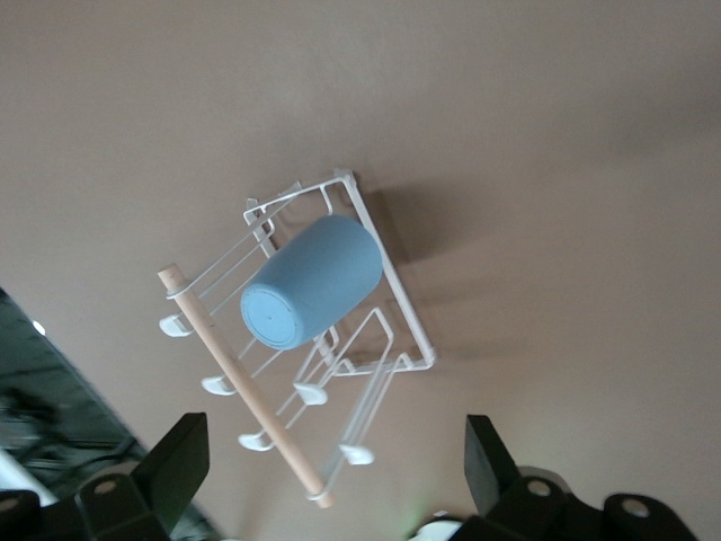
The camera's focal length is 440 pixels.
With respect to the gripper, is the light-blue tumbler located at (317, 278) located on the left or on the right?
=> left
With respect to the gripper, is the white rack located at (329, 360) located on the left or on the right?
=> left
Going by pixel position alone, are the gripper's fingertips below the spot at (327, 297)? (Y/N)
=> Y
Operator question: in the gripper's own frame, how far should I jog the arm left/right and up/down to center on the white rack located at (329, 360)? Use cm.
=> left: 3.3 cm, then down: 7.5 cm
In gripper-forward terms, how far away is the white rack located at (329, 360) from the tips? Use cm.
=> about 37.0 cm
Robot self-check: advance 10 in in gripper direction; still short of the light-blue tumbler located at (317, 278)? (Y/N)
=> N
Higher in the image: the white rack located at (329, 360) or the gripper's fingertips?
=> the white rack located at (329, 360)
